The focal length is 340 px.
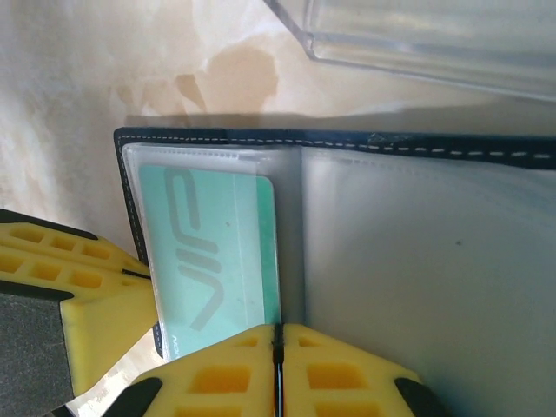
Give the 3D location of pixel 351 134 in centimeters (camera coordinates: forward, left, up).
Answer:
(7.8, -1.7, 1.8)

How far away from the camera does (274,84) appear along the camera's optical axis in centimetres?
8.7

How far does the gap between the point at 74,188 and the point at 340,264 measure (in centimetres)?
15.2

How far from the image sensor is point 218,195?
0.091m

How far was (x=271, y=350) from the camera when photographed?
0.075 m

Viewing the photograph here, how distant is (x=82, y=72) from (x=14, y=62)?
7.4 cm

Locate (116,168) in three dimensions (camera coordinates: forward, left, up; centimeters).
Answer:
(14.5, 6.9, 1.8)

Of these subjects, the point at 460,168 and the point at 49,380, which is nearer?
the point at 460,168

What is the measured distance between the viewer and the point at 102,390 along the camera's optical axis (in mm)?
233

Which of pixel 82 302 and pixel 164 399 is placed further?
pixel 82 302

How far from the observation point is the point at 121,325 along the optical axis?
0.117m

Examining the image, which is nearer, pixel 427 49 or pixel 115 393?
pixel 427 49

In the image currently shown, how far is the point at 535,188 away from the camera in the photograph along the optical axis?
6.0cm

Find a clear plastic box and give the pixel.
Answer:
(417, 35)

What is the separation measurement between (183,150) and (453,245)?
7.2 centimetres

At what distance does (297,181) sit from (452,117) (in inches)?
1.46

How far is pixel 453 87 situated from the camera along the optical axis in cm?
6.4

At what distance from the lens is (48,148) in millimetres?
184
